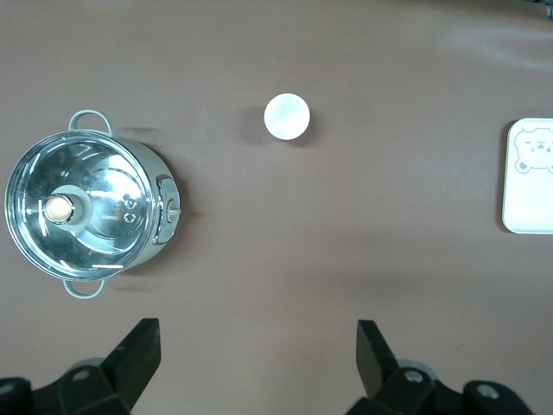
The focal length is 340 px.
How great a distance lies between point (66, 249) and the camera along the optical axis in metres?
0.581

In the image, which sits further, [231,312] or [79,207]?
[231,312]

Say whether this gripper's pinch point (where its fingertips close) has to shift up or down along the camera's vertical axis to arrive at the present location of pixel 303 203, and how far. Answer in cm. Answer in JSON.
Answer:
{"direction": "up", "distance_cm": 7.7}

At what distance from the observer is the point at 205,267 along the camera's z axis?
66.9cm

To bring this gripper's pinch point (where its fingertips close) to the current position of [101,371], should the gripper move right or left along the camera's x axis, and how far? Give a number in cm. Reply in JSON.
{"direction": "left", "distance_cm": 4.7}

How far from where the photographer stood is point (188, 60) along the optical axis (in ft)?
2.113

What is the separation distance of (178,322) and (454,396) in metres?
0.653

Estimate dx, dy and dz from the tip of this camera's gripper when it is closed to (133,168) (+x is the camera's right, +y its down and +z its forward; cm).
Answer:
(-22.2, -13.1, 36.8)

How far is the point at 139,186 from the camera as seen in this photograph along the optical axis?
587 mm

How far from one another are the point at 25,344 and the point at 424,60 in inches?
38.59

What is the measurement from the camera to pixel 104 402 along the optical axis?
0.086 m

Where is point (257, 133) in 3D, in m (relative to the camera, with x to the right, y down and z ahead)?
(-0.041, -0.151, 0.651)

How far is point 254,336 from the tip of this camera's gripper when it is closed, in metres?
0.548

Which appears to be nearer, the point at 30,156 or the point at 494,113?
the point at 30,156

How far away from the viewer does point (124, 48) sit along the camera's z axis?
644 mm

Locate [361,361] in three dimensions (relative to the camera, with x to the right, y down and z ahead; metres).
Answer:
(0.035, 0.063, 0.140)

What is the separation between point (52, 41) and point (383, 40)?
2.096ft

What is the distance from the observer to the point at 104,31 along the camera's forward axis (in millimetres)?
642

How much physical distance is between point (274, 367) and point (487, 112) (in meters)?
0.657

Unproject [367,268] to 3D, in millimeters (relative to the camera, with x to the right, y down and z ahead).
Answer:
(175, 113, 664)

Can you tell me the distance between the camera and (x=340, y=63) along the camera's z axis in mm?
640

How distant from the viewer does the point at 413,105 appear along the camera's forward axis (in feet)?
2.109

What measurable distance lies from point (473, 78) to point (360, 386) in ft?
2.129

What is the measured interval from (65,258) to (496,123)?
0.831 m

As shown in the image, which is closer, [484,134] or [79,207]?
[79,207]
